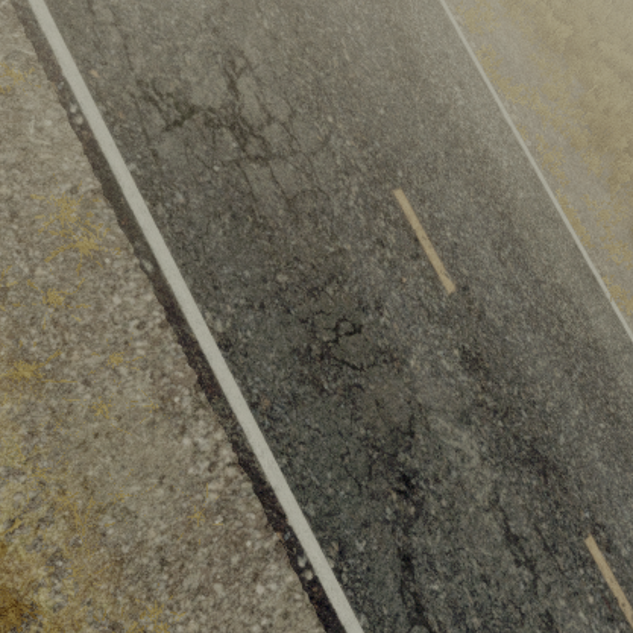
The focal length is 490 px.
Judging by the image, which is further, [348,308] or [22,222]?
[348,308]

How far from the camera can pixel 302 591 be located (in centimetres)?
537

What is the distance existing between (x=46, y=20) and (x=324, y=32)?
3.91 metres

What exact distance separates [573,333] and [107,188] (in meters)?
7.44

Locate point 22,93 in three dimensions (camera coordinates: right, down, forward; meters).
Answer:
(-3.41, -2.59, 5.83)

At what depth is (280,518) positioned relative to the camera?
5.44 m

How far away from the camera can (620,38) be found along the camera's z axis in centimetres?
1197

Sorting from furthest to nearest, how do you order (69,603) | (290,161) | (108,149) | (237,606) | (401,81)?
(401,81) > (290,161) > (108,149) > (237,606) > (69,603)

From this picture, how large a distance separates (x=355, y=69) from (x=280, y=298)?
4253mm

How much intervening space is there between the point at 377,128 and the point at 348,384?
413 cm

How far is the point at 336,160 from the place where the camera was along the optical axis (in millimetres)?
7099

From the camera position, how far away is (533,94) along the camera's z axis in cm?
1022

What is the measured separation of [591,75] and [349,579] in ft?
39.8

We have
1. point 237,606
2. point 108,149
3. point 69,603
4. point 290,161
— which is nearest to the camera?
point 69,603

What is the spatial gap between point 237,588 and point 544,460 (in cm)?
463

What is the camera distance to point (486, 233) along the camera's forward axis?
7.95 meters

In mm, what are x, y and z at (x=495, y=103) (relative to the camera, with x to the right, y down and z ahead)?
(3481, -4097, 9296)

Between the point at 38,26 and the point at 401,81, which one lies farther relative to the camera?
the point at 401,81

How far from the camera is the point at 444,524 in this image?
6.07 m

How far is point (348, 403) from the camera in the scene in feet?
19.9

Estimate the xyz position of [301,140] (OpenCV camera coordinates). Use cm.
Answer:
(-20, -250, 695)

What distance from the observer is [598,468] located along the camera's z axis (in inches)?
291
